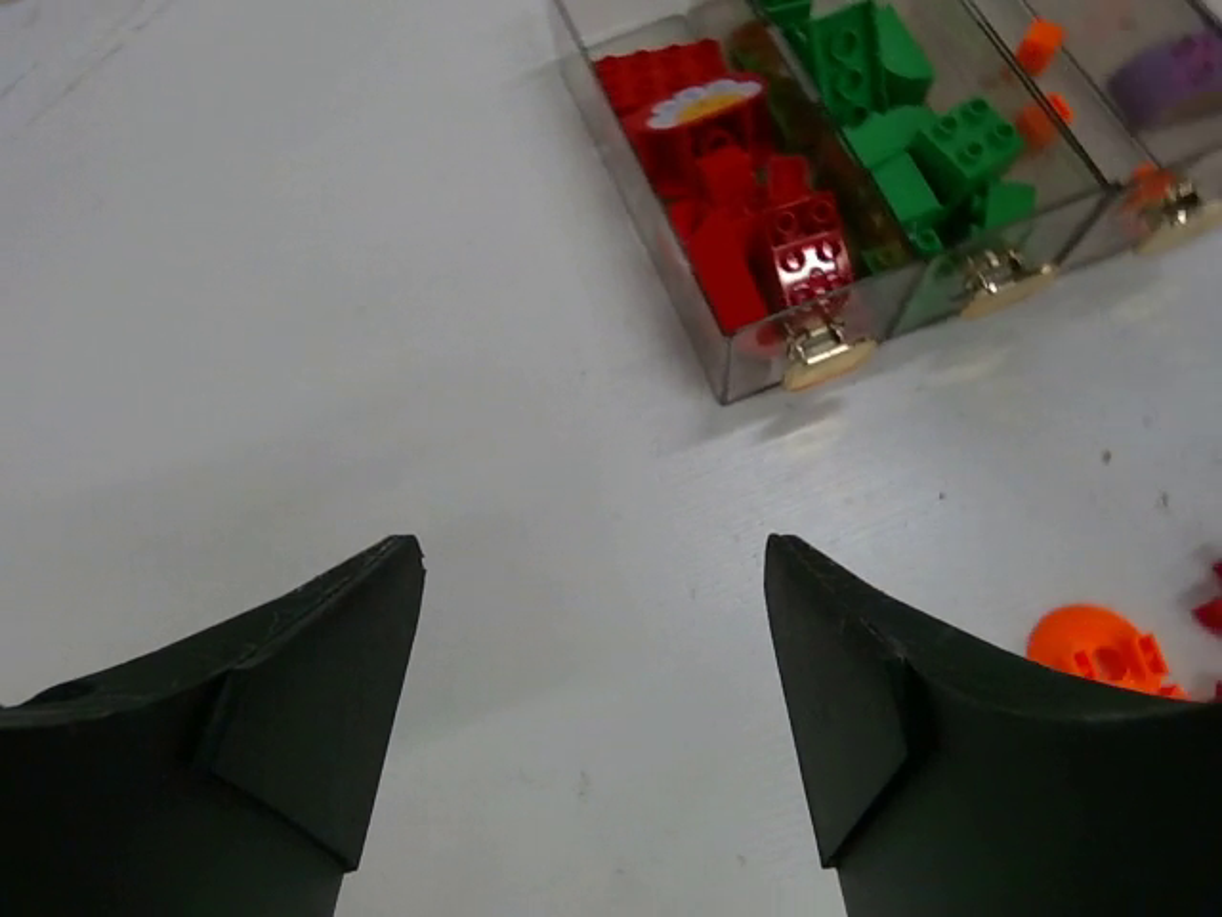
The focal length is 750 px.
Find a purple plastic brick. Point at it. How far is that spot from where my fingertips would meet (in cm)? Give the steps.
Where the fingertips would meet: at (587, 550), depth ≈ 14.9 cm
Purple plastic brick: at (1169, 85), depth ≈ 34.3 cm
Forward = object depth - fingertip depth = 34.3 - 14.9 = 19.4 cm
Right of the fingertips ≈ 26.2 cm
Down from the fingertips ≈ -19.4 cm
Straight-line distance = √(forward² + right² + down²) = √(19.4² + 26.2² + (-19.4)²) = 37.9 cm
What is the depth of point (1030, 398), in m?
0.32
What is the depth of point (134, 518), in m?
0.34
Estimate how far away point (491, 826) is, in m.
0.28
